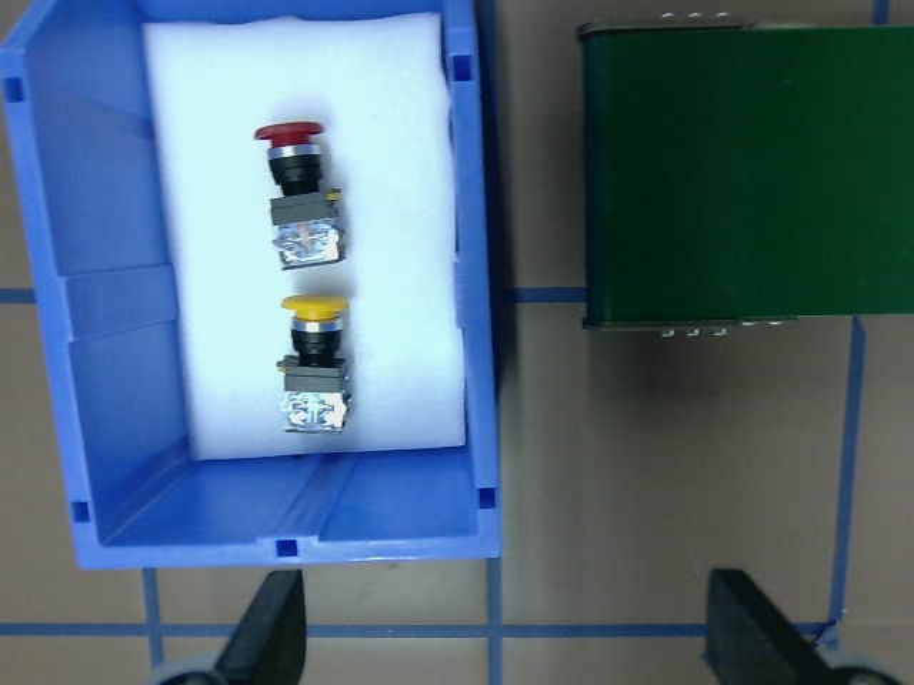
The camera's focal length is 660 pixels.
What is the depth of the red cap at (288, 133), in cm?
37.4
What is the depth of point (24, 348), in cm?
42.7
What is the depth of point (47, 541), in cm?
44.9
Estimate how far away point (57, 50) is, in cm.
32.3
